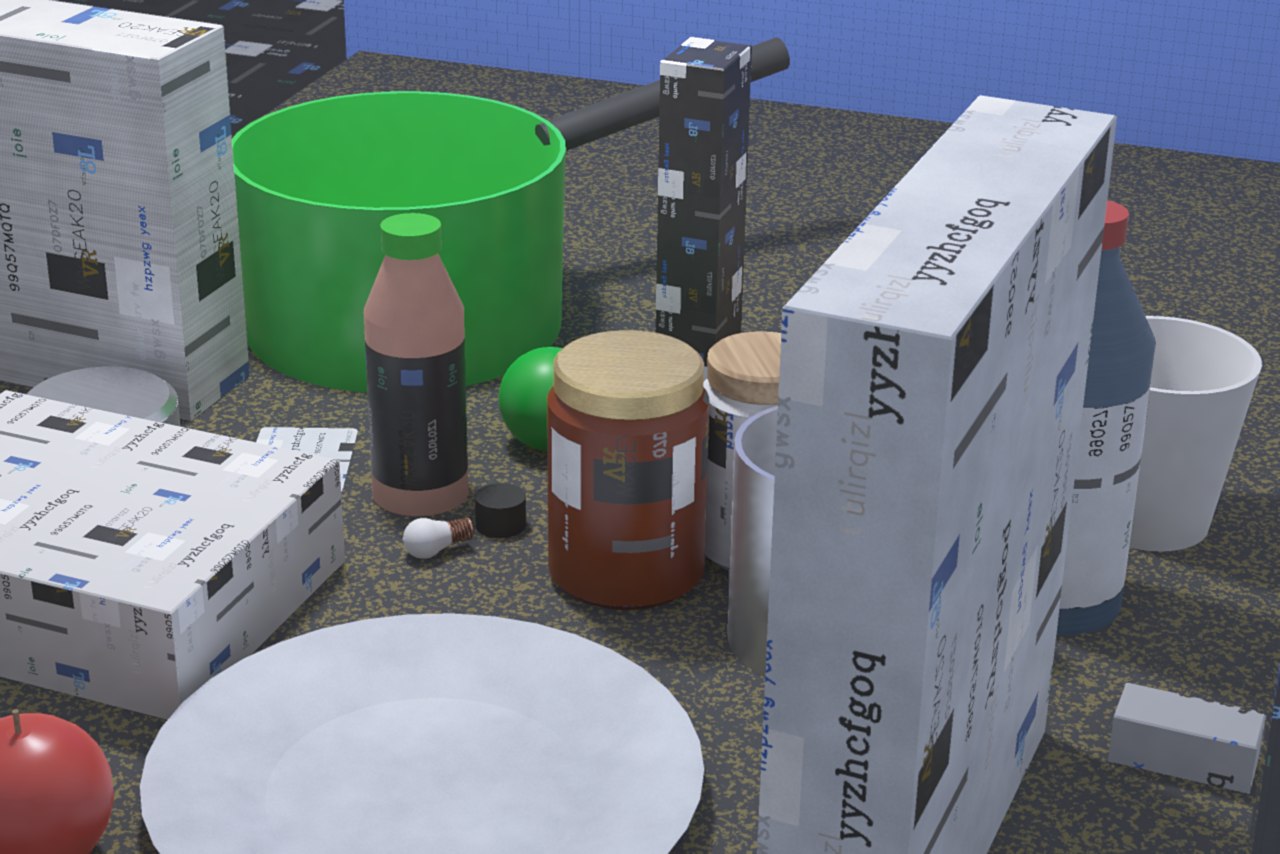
Please give distance of the cap at (500,510) from the bottle at (416,374).
(A) 0.081 metres
(B) 0.151 metres
(C) 0.044 metres
(D) 0.280 metres
A
When you look at this photo, can you tell me which of the two, the surface at (64,703) or the surface at (856,313), is positioned farther away from the camera that took it?
(A) the surface at (856,313)
(B) the surface at (64,703)
B
Distance of the cap at (500,510) from the lens?
(A) 0.282 metres
(B) 0.449 metres
(C) 1.135 metres
(D) 0.714 metres
C
What depth would a depth sensor at the camera report for the bottle at (416,374)?
(A) 4.455 metres
(B) 8.868 metres
(C) 2.238 metres
(D) 1.124 metres
D
Depth-wise, which is further back, the surface at (794,247) or the box at (150,550)?
(A) the box at (150,550)
(B) the surface at (794,247)
B
What depth would a depth sensor at the camera report for the surface at (40,314)?
(A) 0.293 metres
(B) 1.261 metres
(C) 0.608 metres
B
Is the surface at (574,467) more remote from the camera than the surface at (795,8)?
(A) Yes
(B) No
B
